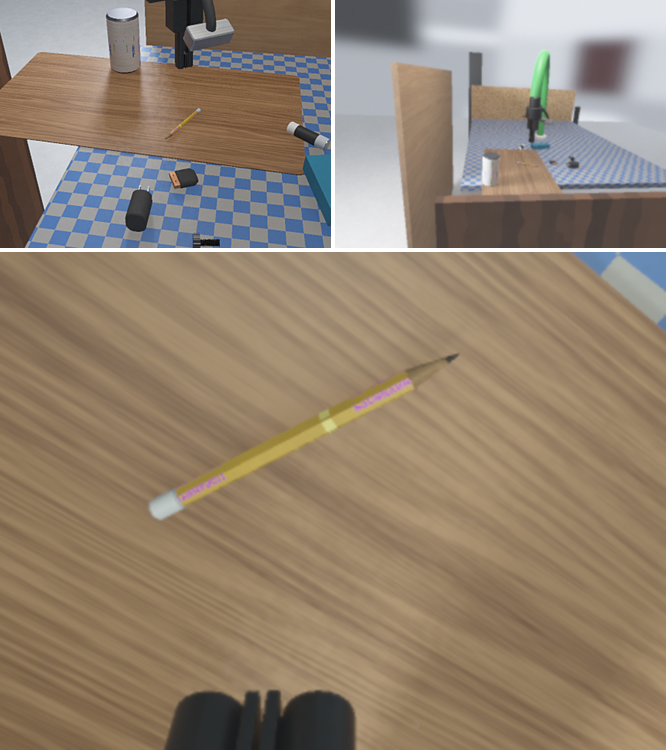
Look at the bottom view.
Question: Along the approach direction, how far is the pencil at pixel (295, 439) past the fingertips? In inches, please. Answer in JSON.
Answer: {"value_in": 4.5}

